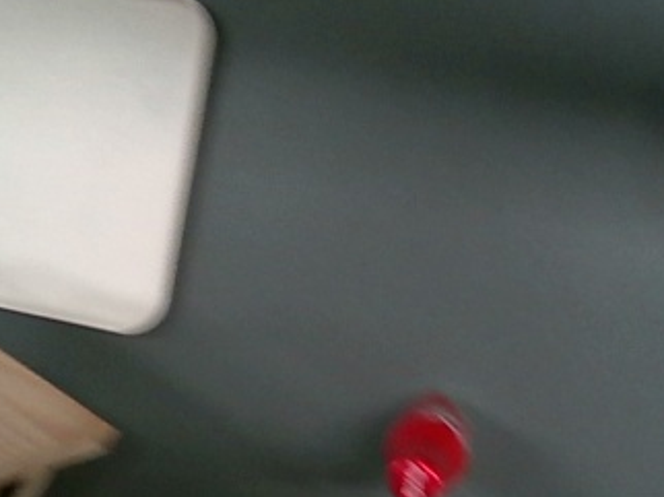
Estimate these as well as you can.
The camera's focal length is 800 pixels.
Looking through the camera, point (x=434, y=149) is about 608 millimetres away.
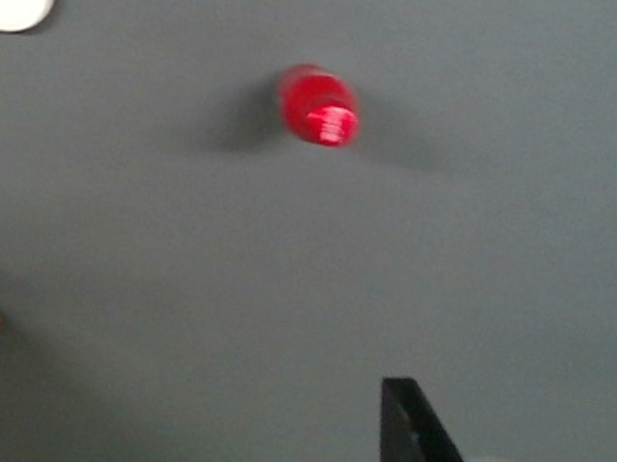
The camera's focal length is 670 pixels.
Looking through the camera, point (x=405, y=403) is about 132 millimetres away.
